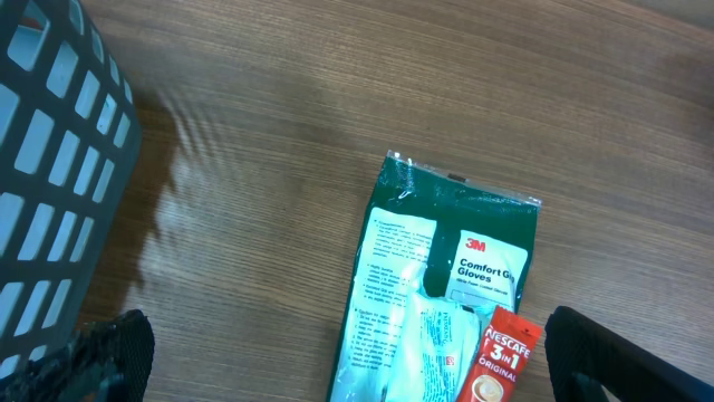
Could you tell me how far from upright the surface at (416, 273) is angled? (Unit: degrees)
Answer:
87 deg
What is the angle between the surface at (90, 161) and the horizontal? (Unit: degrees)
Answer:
81 deg
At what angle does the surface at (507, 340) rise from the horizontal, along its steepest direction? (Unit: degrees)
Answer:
12 deg
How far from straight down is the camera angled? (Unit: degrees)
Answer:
15 deg
